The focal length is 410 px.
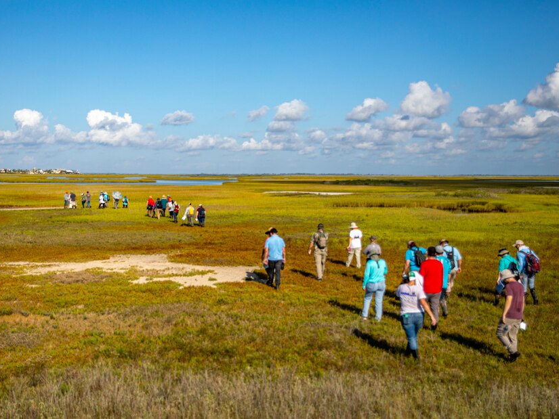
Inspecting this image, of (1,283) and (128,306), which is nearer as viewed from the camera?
(128,306)

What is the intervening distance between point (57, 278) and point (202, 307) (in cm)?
814

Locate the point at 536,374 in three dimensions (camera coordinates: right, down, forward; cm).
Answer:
(548, 354, 921)

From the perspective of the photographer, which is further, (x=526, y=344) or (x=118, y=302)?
(x=118, y=302)

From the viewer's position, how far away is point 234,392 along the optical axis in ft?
23.3

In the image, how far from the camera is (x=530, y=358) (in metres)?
10.1

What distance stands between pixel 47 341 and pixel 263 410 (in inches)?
275

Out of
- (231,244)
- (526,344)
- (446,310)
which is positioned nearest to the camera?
(526,344)

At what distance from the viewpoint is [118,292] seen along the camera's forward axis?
15.6 m

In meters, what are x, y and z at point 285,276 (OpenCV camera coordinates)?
(0.26, 3.13, 19.27)

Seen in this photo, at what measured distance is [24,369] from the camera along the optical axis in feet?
28.8

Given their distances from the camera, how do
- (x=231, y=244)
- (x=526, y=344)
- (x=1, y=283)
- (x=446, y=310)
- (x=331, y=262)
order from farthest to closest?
(x=231, y=244) > (x=331, y=262) > (x=1, y=283) > (x=446, y=310) > (x=526, y=344)

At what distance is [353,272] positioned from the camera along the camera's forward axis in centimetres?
2088

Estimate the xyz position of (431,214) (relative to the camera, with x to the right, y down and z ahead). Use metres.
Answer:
(16.68, 0.62, 46.85)

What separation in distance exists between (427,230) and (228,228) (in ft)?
56.2

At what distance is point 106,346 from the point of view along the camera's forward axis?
33.4ft

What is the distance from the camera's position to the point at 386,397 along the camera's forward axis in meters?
7.21

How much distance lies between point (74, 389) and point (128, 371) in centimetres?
126

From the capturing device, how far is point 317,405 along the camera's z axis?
684cm

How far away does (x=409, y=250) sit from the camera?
45.9 feet

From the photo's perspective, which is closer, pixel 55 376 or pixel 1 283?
pixel 55 376

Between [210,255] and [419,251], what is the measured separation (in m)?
13.8

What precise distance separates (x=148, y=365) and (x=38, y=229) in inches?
1214
